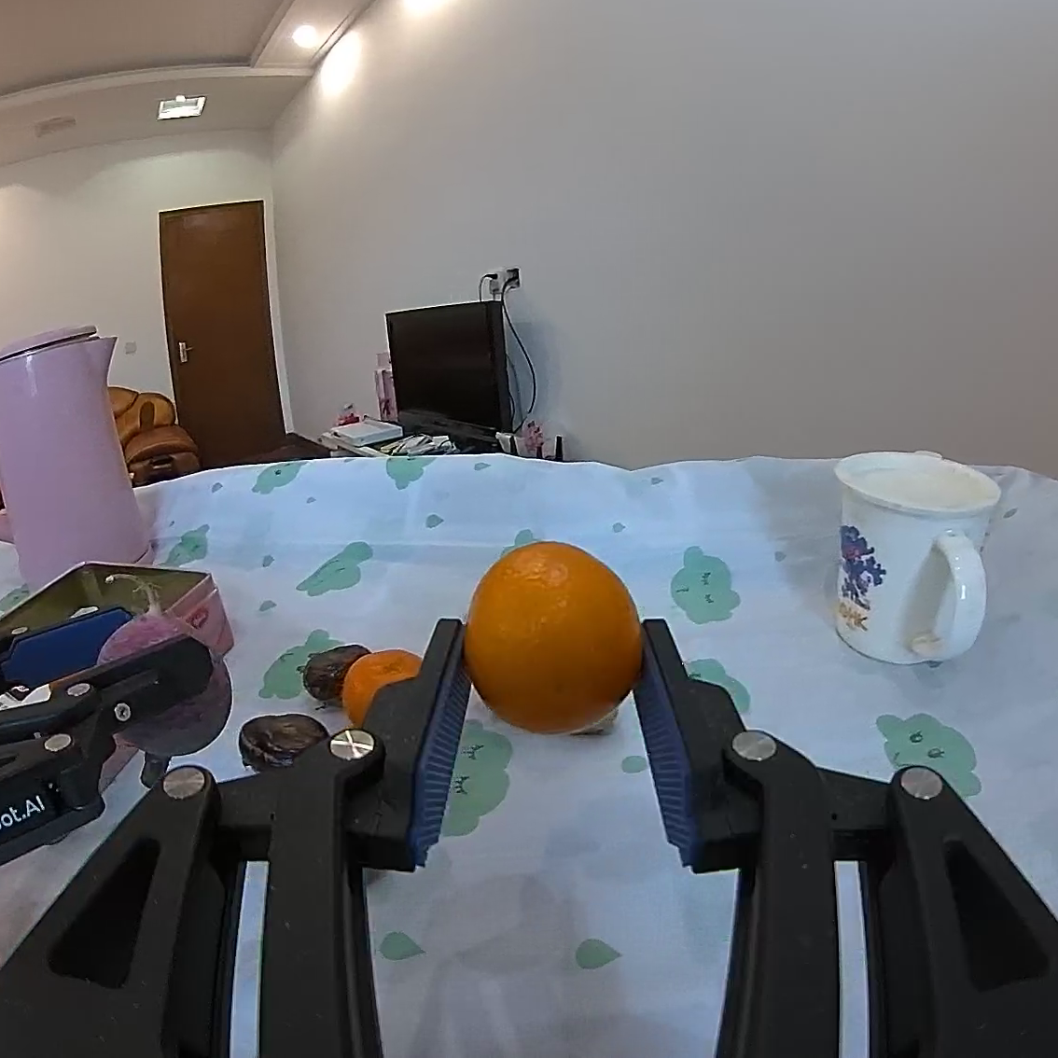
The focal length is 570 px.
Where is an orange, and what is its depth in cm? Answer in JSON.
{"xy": [552, 643], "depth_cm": 9.9}
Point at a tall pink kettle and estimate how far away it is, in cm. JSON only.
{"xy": [55, 449], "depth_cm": 34.0}
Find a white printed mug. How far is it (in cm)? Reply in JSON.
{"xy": [915, 512], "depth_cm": 23.0}
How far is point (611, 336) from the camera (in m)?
1.613
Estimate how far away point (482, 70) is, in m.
1.712
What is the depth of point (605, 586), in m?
0.106
